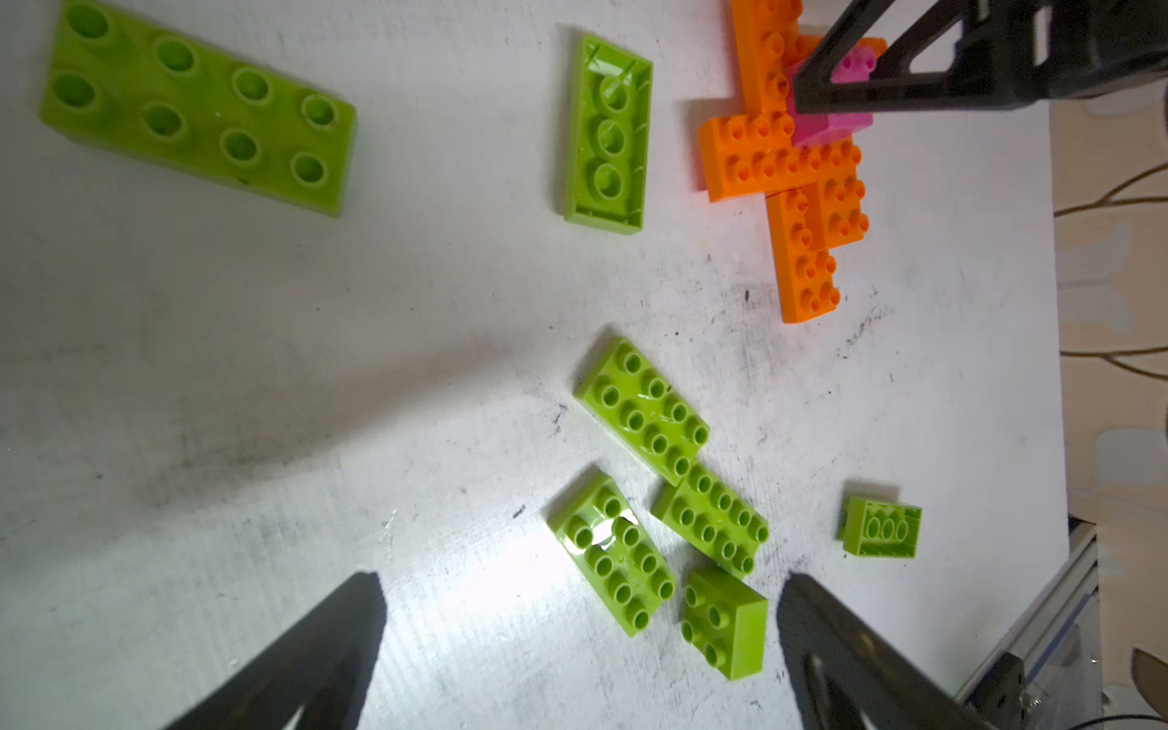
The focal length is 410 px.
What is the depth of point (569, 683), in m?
0.18
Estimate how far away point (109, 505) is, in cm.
11.2
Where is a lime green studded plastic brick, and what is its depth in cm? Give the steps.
Pixel: (148, 95)
Opposite edges: (183, 171), (218, 50)
Size in the image = √((218 − 183)² + (171 − 50)²) = 126 px
Real size ≈ 3.2 cm
Depth = focal length × real size ÷ size in the image = 410 × 3.2 ÷ 126 = 10.4 cm
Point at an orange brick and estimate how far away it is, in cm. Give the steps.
Pixel: (805, 264)
Opposite edges: (774, 257), (827, 250)
Size in the image = √((827 − 774)² + (257 − 250)²) = 53 px
Real size ≈ 2.8 cm
Depth = focal length × real size ÷ size in the image = 410 × 2.8 ÷ 53 = 21.7 cm
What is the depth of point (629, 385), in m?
0.17
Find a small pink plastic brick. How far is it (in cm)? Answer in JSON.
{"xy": [817, 128], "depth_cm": 18.7}
